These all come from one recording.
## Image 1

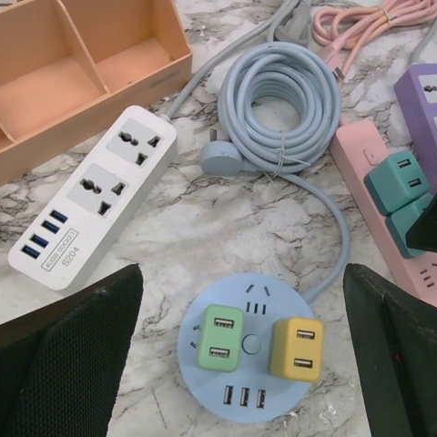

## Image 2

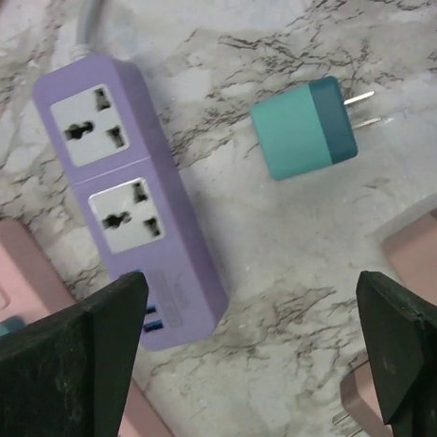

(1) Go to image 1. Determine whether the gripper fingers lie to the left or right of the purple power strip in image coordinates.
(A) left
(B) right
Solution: A
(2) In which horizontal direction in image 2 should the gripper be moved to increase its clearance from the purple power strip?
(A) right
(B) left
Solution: A
